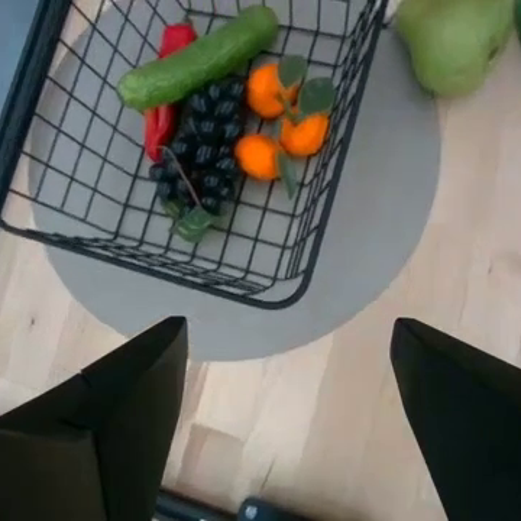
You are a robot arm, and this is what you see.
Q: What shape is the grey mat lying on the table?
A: Round
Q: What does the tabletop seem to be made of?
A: Light-coloured wood
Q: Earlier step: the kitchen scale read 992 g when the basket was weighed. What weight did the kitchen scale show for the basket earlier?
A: The scale showed 992 g.
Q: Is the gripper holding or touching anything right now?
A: No, the gripper's jaws are open with nothing between them.
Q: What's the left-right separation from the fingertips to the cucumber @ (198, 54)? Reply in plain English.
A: My estimate is 49 mm left.
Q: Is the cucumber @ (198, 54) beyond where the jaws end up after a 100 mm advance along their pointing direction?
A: Yes.
